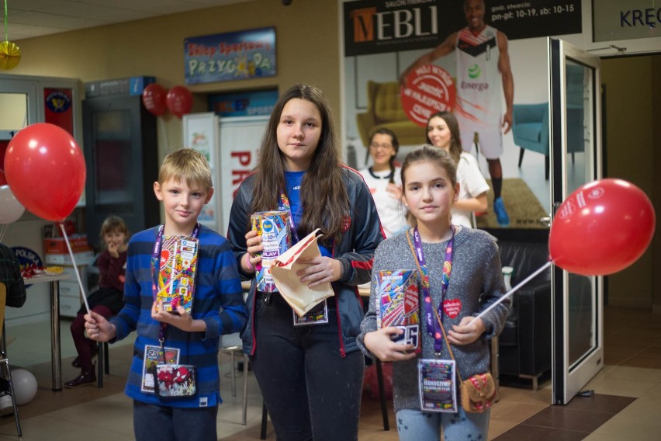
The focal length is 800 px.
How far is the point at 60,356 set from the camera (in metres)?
5.08

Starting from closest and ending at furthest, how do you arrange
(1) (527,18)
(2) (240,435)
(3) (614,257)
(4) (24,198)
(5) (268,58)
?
1. (3) (614,257)
2. (4) (24,198)
3. (2) (240,435)
4. (1) (527,18)
5. (5) (268,58)

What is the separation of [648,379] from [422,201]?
3.75 meters

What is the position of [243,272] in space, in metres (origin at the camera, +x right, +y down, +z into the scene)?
(-0.25, 0.15, 2.29)

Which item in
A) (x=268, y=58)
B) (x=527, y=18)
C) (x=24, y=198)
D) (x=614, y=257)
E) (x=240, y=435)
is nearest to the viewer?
(x=614, y=257)

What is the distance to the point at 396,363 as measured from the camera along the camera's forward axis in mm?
2043

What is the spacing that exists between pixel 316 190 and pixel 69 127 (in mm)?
7106

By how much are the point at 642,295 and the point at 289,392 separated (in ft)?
21.5

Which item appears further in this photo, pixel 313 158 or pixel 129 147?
pixel 129 147

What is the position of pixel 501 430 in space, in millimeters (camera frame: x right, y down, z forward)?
(884, 1085, 4109)

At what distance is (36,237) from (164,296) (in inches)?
243

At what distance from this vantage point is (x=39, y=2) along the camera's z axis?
23.6 feet

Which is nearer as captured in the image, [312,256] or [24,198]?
[312,256]

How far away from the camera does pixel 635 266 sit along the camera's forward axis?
25.6 feet

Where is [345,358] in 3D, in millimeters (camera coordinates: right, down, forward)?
(40, 366, 2115)

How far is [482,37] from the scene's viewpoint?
6039mm

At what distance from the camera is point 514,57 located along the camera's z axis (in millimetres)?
5891

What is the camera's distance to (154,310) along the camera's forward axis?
2.06 metres

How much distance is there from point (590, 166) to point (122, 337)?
12.0 feet

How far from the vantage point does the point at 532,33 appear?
581 centimetres

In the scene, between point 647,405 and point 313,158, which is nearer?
point 313,158

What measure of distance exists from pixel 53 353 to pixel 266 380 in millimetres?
3384

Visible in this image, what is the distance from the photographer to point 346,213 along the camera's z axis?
2.17 metres
